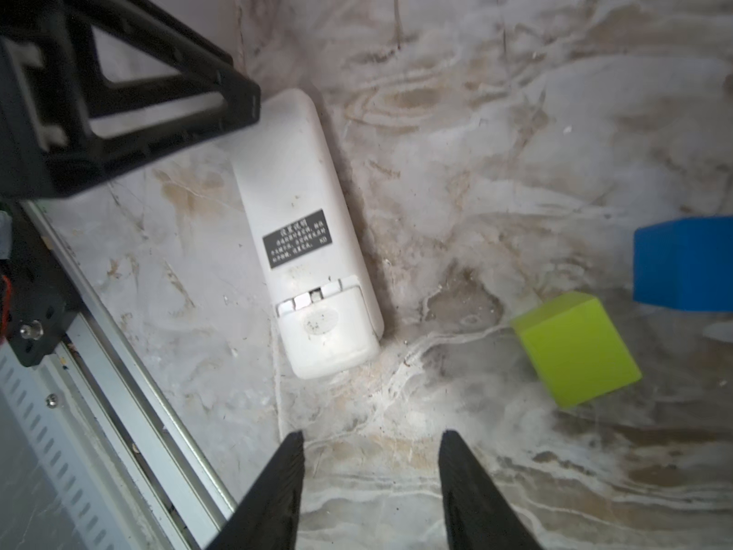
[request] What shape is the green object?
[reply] A cube
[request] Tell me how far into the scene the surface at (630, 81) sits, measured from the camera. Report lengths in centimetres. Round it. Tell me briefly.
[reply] The depth is 13 centimeters.
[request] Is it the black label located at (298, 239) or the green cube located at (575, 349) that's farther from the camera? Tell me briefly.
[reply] The black label, it's more distant.
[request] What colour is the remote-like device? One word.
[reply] White
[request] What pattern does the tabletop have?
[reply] Marble-like veins
